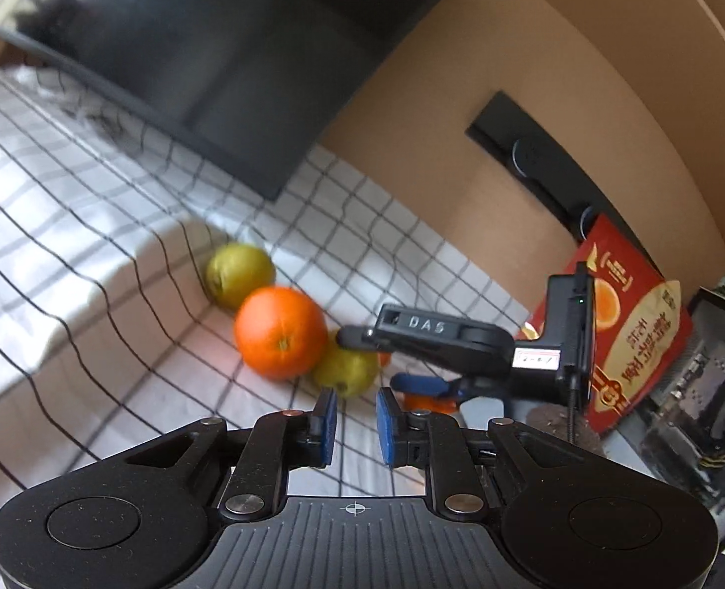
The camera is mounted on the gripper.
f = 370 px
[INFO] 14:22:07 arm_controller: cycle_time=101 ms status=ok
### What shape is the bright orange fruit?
The orange fruit is round, like a ball.

### Measure point column 298, row 143 to the point seen at column 452, row 142, straight line. In inches, please.
9.2 in

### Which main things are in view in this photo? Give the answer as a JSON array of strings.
["black gripper", "orange fruit", "yellow-green fruits", "white cloth with dark grid lines", "black device marked DAS", "red packet", "black screen"]

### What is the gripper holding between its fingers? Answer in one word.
Nothing

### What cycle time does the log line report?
The log line reports a cycle time of 101 ms.

